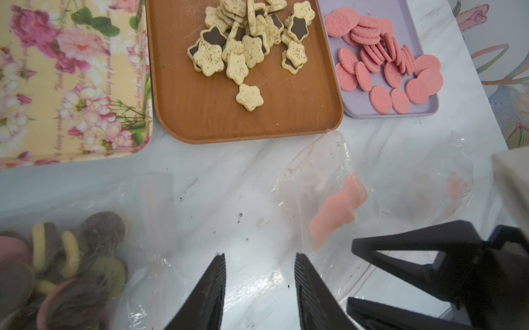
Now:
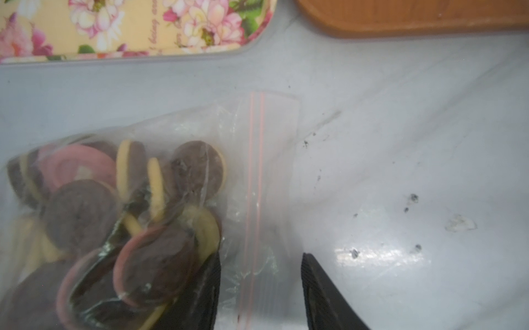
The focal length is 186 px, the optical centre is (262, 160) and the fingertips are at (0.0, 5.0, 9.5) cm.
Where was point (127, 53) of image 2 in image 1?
[39, 162]
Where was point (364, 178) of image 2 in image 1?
[215, 211]
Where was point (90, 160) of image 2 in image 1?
[3, 246]
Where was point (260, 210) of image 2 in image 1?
[157, 245]
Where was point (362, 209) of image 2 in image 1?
[217, 227]
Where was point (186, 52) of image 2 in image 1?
[92, 159]
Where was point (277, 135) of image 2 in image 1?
[163, 197]
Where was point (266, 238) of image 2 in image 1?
[164, 262]
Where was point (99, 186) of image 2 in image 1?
[14, 264]
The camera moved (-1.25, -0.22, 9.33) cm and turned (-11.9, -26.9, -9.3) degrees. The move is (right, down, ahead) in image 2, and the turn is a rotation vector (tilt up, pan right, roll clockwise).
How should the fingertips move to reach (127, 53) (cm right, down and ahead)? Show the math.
Match in image 1: (39, 162)
Lens distortion: small
Corrected for the turn = (39, 162) rotated by (11.9, 26.9, 9.3) degrees = (183, 107)
Parallax in x = 183 - 127 = 56 px
Pixels from centre = 183 - 262 = -79 px
Depth = (focal length × move right - pixels from centre × move ahead) / parallax = (186 × (-1.25) - (-79) × 9.33) / 56 = (-232.5 - (-737.07)) / 56 = 504.57 / 56 = 9.0 cm
Right of the camera ≈ -6.5 cm
Down from the camera ≈ -4.9 cm
Offset = (right, down, depth) - fingertips = (-6.5, -4.9, 9.0) - (0.0, 5.0, 9.5) = (-6.5, -9.9, -0.5) cm
Is that point where the fingertips would close? no
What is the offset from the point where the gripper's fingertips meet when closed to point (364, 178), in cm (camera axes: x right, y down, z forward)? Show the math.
Match in image 1: (215, 211)
Lens distortion: small
Corrected for the turn = (215, 211) rotated by (11.9, 26.9, 9.3) degrees = (300, 169)
Parallax in x = 300 - 364 = -64 px
Pixels from centre = 300 - 262 = 38 px
Depth = (focal length × move right - pixels from centre × move ahead) / parallax = (186 × (-1.25) - 38 × 9.33) / (-64) = (-232.5 - 354.54) / (-64) = -587.04 / (-64) = 9.2 cm
Right of the camera = (x - centre x) × depth / focal length = (364 - 262) × 9.2 / 186 = 5.0 cm
Down from the camera = (y - centre y) × depth / focal length = (178 - 160) × 9.2 / 186 = 0.9 cm
Offset = (right, down, depth) - fingertips = (5.0, 0.9, 9.2) - (0.0, 5.0, 9.5) = (5.0, -4.1, -0.3) cm
Is that point where the fingertips would close? no
